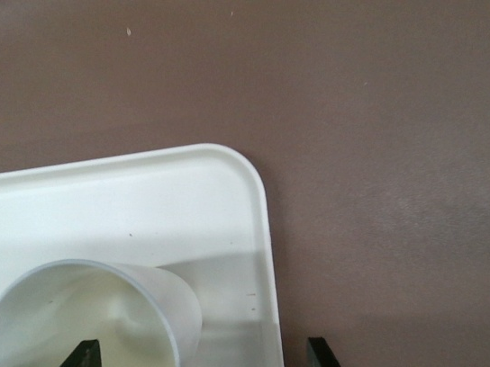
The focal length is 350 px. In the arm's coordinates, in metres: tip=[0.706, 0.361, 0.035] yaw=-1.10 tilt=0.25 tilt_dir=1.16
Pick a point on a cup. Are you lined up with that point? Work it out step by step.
Cup: at (140, 310)
Spot straight below the gripper: (203, 344)
Offset right in the picture ~ -0.044 m
Offset up in the picture ~ 0.008 m
Picture right, in the arm's axes = (cos(yaw), sin(yaw)) = (cos(-1.10), sin(-1.10)) = (0.454, -0.891)
Picture up, in the arm's axes = (-sin(yaw), cos(yaw)) = (0.891, 0.454)
Move = offset right * picture right + offset up * picture up = -0.044 * (0.454, -0.891) + 0.008 * (0.891, 0.454) = (-0.013, 0.043) m
New position = tip + move = (0.706, 0.361) + (-0.013, 0.043) = (0.693, 0.404) m
Distance to move = sqrt((-0.013)**2 + 0.043**2) = 0.045 m
Lined up (within 0.02 m)? 0.045 >= 0.02, so no
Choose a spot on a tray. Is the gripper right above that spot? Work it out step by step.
Tray: at (181, 210)
Spot straight below the gripper: (203, 344)
Offset right in the picture ~ -0.019 m
Offset up in the picture ~ 0.066 m
Picture right, in the arm's axes = (cos(yaw), sin(yaw)) = (cos(-1.10), sin(-1.10)) = (0.454, -0.891)
Picture up, in the arm's axes = (-sin(yaw), cos(yaw)) = (0.891, 0.454)
Move = offset right * picture right + offset up * picture up = -0.019 * (0.454, -0.891) + 0.066 * (0.891, 0.454) = (0.050, 0.047) m
New position = tip + move = (0.706, 0.361) + (0.050, 0.047) = (0.756, 0.408) m
Distance to move = sqrt(0.050**2 + 0.047**2) = 0.069 m
Lined up (within 0.02 m)? 0.069 >= 0.02, so no
